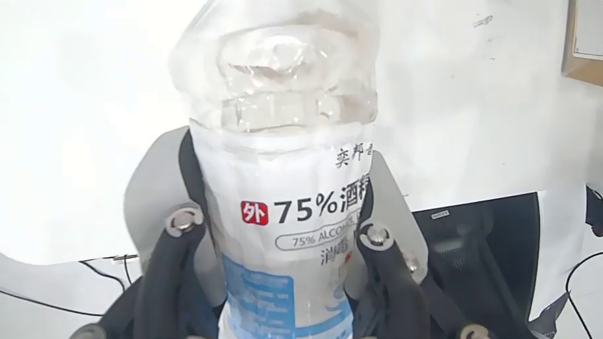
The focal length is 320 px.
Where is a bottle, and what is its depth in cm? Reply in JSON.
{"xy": [274, 67], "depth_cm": 7.8}
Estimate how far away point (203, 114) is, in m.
0.085
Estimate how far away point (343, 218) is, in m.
0.097
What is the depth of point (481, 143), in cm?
24.8
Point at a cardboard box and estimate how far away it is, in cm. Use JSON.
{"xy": [583, 67], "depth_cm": 21.0}
